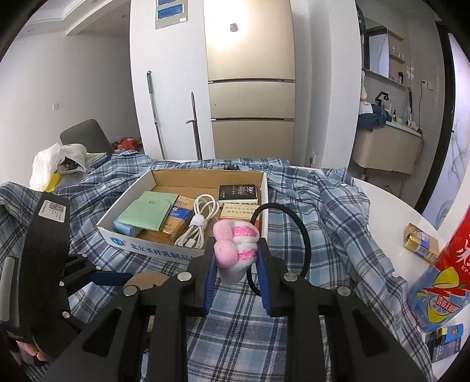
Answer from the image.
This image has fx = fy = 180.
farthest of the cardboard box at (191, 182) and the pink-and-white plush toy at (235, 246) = cardboard box
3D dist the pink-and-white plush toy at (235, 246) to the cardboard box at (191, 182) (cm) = 28
